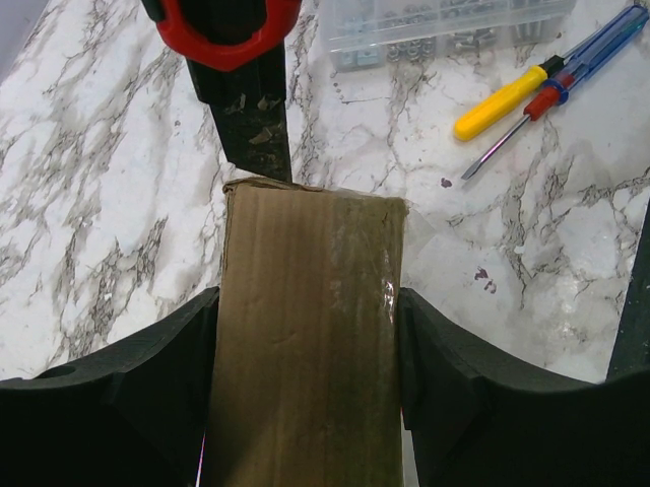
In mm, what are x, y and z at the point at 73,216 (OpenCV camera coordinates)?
(-264, -33, 408)

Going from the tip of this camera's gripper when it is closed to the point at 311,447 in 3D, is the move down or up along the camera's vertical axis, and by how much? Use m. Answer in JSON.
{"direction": "down", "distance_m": 0.041}

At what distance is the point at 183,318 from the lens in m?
0.110

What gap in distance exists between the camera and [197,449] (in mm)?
111

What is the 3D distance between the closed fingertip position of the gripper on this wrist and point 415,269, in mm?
176

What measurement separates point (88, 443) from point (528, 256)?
0.297m

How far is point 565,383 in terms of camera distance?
68 millimetres

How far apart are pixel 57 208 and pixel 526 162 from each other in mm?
456

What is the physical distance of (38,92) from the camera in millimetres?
478

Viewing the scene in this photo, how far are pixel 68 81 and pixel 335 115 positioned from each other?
34.3cm

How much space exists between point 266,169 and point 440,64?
0.286 m

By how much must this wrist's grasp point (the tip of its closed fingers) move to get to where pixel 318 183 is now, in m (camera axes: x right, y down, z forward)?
(-0.002, -0.076, 0.201)

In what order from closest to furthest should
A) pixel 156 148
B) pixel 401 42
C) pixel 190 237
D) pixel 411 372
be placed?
pixel 411 372 < pixel 401 42 < pixel 190 237 < pixel 156 148

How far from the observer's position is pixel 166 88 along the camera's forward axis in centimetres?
42.7

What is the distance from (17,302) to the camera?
0.394m

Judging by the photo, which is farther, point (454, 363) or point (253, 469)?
point (253, 469)

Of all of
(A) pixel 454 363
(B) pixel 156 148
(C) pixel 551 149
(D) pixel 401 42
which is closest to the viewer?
(A) pixel 454 363

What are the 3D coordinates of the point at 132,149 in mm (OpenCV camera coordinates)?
(-205, -104, 414)

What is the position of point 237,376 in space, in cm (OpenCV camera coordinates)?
(-2.8, 3.9, 12.2)

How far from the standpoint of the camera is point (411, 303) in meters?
0.125

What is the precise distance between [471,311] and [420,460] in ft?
0.657

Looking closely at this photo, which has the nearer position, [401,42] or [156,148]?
[401,42]

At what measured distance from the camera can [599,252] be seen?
281 mm

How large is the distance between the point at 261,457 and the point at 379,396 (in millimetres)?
39

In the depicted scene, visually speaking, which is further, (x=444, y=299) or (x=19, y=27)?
(x=19, y=27)

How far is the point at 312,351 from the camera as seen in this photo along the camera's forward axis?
0.124m

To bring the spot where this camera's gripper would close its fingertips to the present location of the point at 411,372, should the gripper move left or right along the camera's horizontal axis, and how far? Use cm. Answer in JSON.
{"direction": "right", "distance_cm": 3.1}
